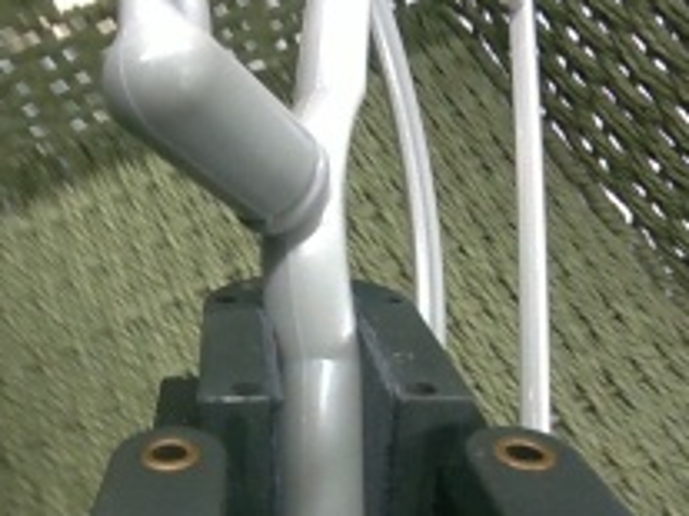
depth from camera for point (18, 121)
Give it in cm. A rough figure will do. 26 cm from the camera.
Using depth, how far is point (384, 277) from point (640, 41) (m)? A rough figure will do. About 0.11 m apart.
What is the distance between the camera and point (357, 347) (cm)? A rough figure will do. 9 cm from the camera.
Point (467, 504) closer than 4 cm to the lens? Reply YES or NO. NO
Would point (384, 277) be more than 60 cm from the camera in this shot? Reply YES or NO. NO
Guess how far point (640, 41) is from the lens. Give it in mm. It's 252 mm away.
